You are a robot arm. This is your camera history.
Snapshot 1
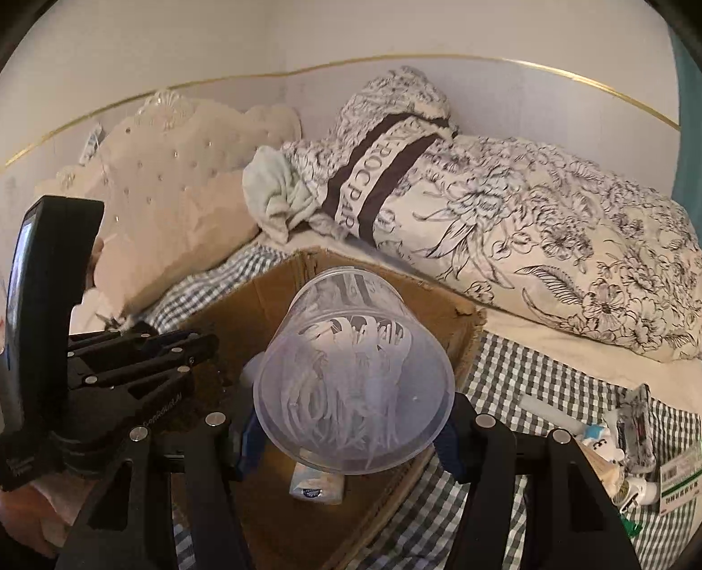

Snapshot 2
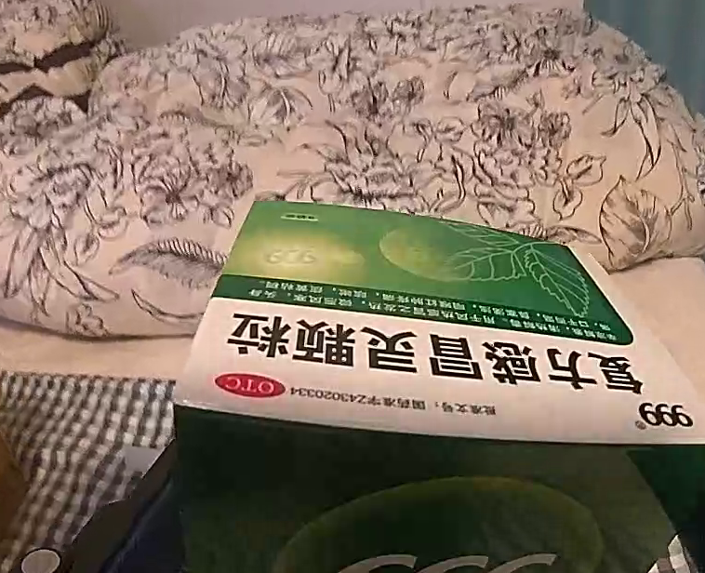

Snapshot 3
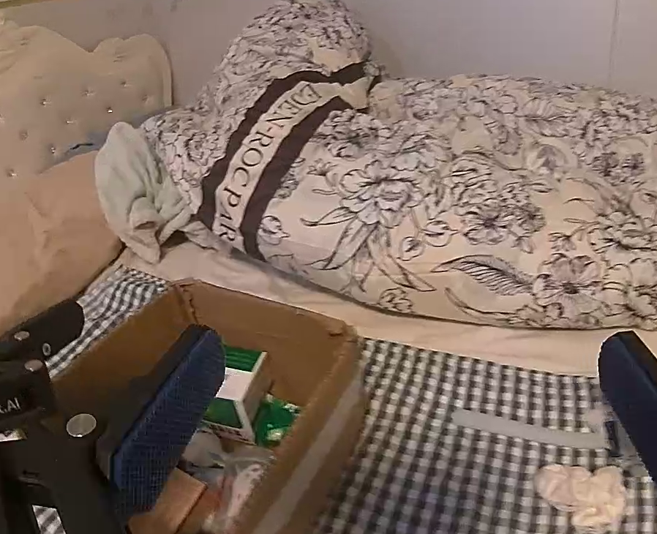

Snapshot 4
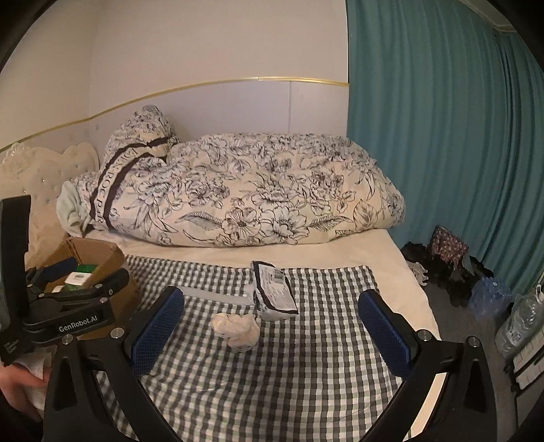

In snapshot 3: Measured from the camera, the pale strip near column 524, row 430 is 45.2 cm away.
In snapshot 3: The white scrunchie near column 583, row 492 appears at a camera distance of 33.9 cm.
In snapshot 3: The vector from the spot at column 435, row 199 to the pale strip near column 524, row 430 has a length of 33.7 cm.
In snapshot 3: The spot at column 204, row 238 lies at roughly 85.4 cm from the camera.
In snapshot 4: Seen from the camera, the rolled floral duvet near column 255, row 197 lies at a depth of 58.9 cm.
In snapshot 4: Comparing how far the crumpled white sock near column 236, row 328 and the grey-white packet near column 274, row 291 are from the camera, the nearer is the crumpled white sock.
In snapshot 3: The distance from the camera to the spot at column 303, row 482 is 33.1 cm.
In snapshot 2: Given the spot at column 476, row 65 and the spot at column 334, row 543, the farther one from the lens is the spot at column 476, row 65.
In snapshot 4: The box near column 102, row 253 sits 35.3 cm from the camera.
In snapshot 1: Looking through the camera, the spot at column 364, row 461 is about 7.5 cm away.
